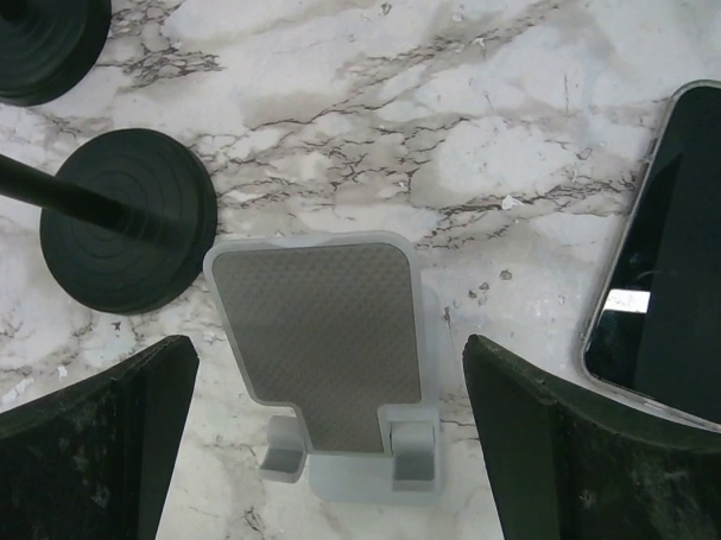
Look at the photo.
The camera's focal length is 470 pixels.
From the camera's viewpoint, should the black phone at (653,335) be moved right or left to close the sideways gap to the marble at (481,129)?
Left.
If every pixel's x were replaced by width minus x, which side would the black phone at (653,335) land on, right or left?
Left.
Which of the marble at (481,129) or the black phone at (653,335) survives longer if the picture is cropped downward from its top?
The black phone.
